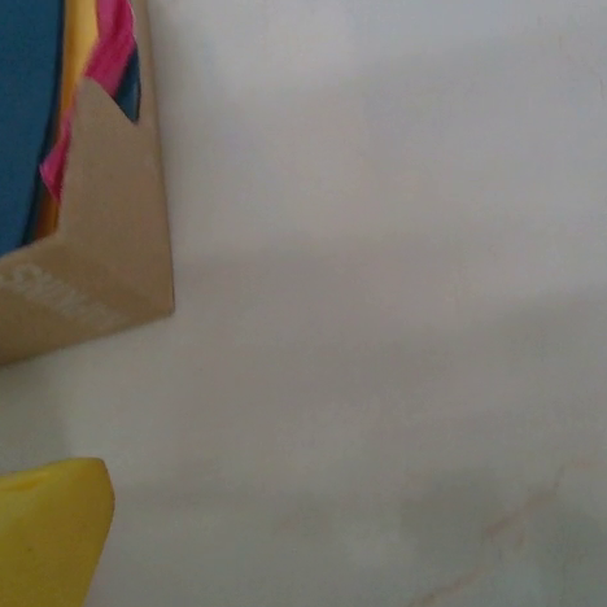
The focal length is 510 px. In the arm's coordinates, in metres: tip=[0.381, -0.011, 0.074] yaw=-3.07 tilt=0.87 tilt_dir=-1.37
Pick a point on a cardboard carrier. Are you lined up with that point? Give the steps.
Cardboard carrier: at (95, 279)
Going straight down, the gripper lands at: (393, 498)
Error right in the image ~ -0.085 m
Error up in the image ~ 0.059 m
Image right, in the arm's axes = (cos(yaw), sin(yaw)) = (cos(-3.07), sin(-3.07)) = (-0.997, -0.072)
Image up, in the arm's axes = (-sin(yaw), cos(yaw)) = (0.072, -0.997)
Move = error right * image right + error up * image up = -0.085 * (-0.997, -0.072) + 0.059 * (0.072, -0.997) = (0.089, -0.053) m
Target = tip + move = (0.381, -0.011) + (0.089, -0.053) = (0.470, -0.064) m
Distance to move = sqrt(0.089**2 + (-0.053)**2) = 0.104 m
Lined up (within 0.02 m)? 0.104 >= 0.02, so no
